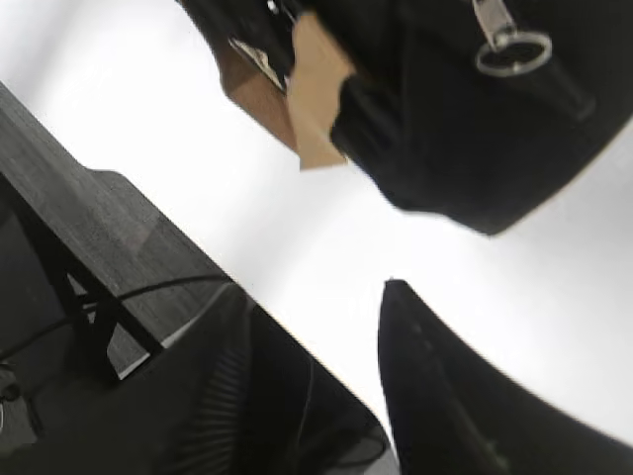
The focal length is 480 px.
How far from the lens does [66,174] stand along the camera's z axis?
1726 millimetres

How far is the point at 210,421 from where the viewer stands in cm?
8.4

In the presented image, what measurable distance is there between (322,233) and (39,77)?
1.338ft

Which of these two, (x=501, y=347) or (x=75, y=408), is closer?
(x=501, y=347)

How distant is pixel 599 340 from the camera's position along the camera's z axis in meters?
0.279

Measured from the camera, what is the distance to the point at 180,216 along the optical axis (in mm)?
454

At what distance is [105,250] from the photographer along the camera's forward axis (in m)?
1.650

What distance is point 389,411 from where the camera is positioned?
0.111m

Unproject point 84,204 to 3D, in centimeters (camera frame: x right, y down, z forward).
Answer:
(-80.8, -5.2, 168.7)

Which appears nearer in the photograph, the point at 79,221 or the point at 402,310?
the point at 402,310

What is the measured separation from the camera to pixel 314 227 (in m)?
0.376

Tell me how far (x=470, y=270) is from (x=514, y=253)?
0.097ft

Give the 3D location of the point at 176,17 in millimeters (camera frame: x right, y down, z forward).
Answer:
(-126, -179, 432)

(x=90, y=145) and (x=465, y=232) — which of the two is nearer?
(x=465, y=232)

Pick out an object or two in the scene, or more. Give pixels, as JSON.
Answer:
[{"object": "pull ring", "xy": [512, 51]}]

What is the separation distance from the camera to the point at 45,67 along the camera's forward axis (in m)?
0.547

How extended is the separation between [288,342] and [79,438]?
35.8 centimetres

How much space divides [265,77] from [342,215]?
126 mm
